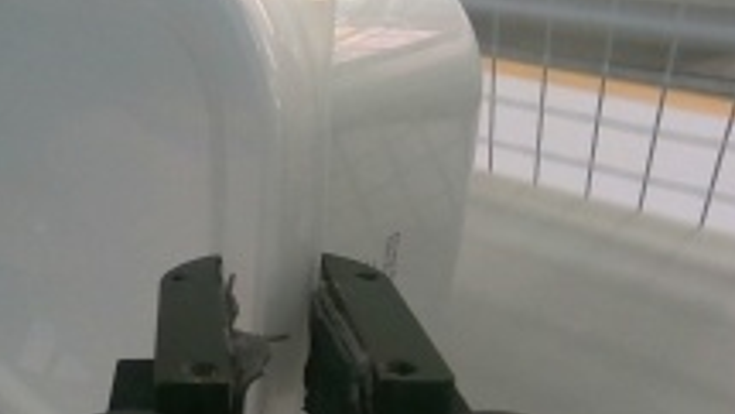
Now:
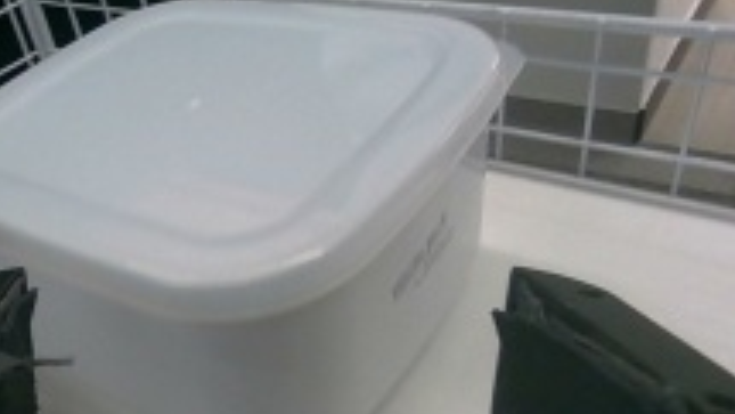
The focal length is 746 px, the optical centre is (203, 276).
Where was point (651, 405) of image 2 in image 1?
on the gripper
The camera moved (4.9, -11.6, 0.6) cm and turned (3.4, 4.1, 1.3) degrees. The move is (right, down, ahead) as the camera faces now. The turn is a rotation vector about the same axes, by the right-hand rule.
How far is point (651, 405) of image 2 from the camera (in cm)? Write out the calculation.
Match in image 1: it moves with the camera, so can't triangulate
Depth by eye ≈ 6.9 cm
